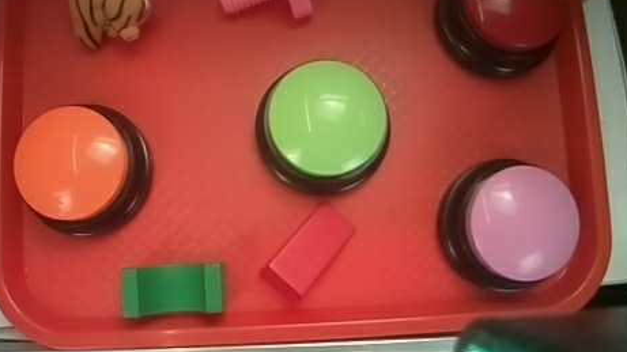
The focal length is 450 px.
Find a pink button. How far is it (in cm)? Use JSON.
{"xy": [521, 216], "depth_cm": 26.5}
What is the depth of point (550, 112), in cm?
30.2
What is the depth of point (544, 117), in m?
0.302
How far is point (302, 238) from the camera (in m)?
0.285
